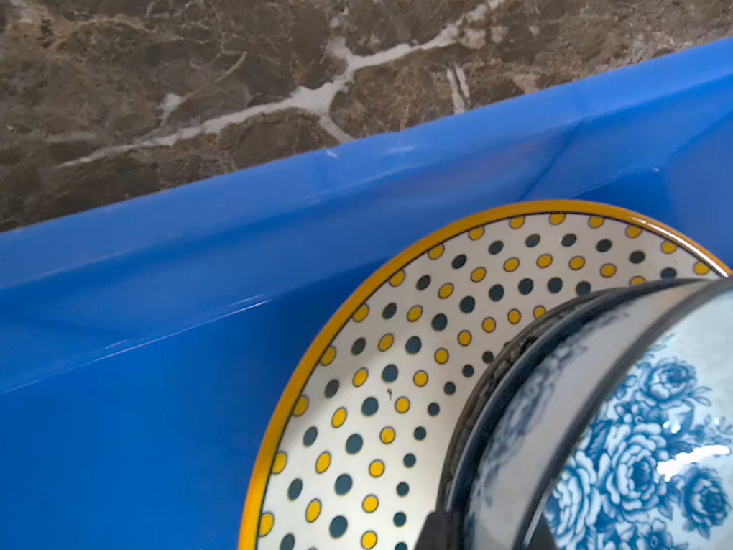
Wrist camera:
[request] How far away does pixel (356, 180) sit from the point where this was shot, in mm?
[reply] 122 mm or so.
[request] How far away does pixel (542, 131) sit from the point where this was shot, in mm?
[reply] 126 mm or so.
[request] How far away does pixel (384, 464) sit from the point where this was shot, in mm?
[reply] 171 mm or so.
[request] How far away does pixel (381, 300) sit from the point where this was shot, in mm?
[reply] 156 mm or so.
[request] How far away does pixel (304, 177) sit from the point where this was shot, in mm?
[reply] 122 mm or so.
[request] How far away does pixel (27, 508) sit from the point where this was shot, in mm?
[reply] 200 mm or so.
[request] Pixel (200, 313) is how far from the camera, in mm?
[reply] 193 mm.
